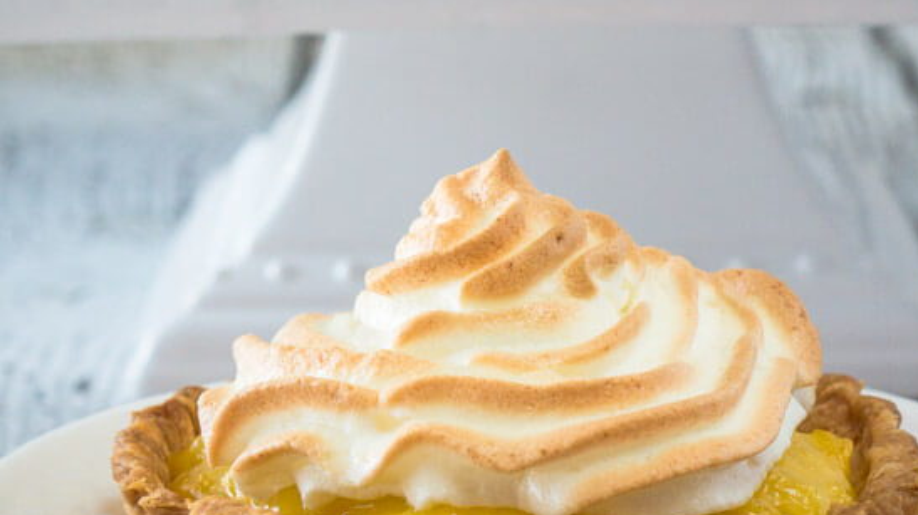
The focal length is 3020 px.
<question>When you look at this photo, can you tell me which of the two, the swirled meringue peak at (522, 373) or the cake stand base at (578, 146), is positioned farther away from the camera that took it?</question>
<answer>Probably the cake stand base.</answer>
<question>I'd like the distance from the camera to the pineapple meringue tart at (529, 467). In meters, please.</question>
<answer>Depth: 0.412 m.</answer>
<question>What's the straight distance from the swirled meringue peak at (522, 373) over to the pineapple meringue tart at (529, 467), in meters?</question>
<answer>Looks like 0.019 m.</answer>
